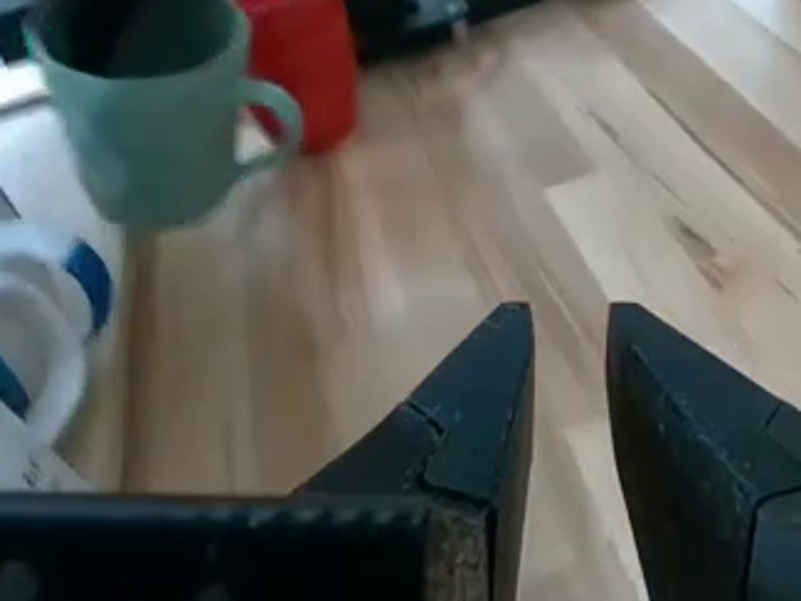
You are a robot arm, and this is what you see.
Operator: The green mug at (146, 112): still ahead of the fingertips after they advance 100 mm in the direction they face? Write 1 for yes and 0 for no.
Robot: 1
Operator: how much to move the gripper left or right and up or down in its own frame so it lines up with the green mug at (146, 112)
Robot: Left: 164 mm / down: 24 mm
